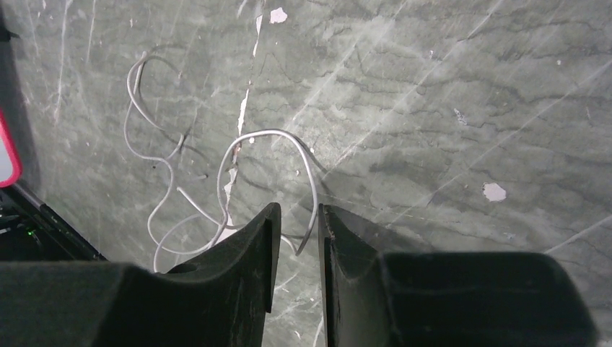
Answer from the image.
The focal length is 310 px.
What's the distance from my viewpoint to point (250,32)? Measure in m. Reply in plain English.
That's 0.144 m.
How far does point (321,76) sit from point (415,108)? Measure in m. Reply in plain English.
0.041 m
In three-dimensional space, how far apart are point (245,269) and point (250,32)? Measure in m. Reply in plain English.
My estimate is 0.111 m.
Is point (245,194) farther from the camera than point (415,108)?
Yes
